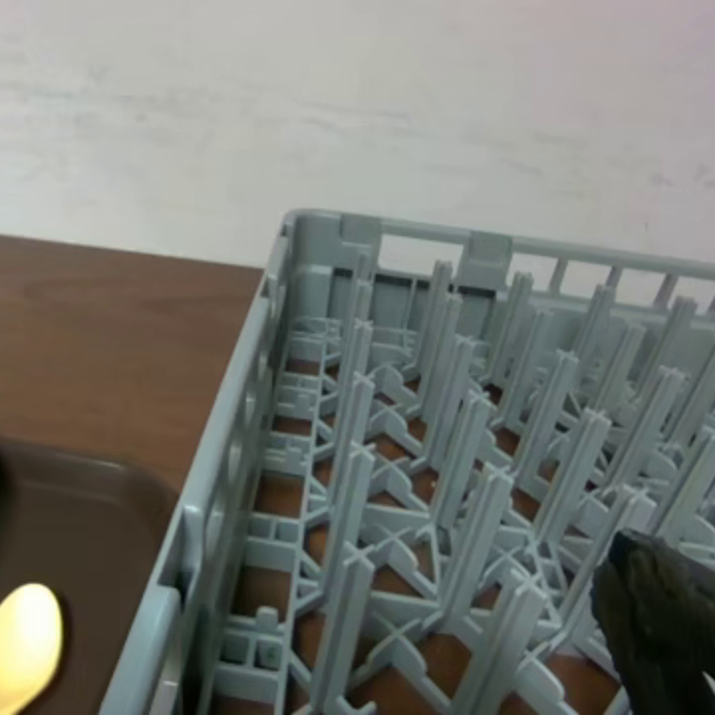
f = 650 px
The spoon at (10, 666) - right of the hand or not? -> no
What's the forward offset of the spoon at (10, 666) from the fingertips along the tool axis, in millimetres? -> Moving straight along its axis, the tool tip reaches the level of the spoon at (10, 666) after 99 millimetres.
